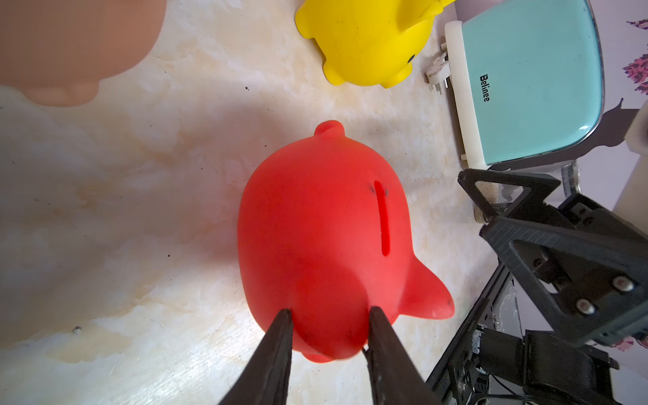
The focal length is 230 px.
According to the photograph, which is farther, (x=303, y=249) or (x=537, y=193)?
(x=537, y=193)

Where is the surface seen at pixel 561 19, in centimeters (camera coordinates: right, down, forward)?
(34.8, -24.1, 33.3)

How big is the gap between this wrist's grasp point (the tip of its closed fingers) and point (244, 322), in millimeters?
96

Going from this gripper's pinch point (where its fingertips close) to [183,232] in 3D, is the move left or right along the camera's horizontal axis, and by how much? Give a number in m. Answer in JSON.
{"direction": "left", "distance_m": 0.090}

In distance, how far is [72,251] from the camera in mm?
112

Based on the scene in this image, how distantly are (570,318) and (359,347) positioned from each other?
0.470 feet

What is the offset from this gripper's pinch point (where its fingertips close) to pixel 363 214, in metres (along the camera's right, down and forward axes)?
(0.016, -0.042, 0.003)

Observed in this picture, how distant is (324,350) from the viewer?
0.274 feet

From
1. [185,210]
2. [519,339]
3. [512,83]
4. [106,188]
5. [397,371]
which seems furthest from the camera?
[512,83]

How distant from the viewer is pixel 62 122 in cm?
11.4

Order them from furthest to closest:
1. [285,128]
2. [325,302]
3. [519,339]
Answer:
[519,339], [285,128], [325,302]

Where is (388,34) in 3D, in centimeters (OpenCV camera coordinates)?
(4.8, -11.6, 17.7)

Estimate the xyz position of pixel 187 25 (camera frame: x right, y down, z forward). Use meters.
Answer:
(-0.095, -0.108, 0.156)

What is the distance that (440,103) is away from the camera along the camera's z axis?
0.42 metres

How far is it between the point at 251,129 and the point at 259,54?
6.2 cm

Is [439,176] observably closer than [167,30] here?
No

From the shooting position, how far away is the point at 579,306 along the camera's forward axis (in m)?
0.13

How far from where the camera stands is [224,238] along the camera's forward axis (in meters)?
0.16

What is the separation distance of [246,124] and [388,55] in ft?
0.42

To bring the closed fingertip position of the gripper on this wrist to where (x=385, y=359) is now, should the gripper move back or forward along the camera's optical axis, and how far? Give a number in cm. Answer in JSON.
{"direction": "back", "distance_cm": 2.8}

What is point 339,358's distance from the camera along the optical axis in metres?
0.08

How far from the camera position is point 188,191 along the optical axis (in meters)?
0.15

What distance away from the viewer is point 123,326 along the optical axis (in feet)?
0.40

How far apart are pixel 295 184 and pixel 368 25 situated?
0.488 ft

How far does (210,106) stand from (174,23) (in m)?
0.05

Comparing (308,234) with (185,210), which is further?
(185,210)

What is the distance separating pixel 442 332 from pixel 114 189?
0.42 meters
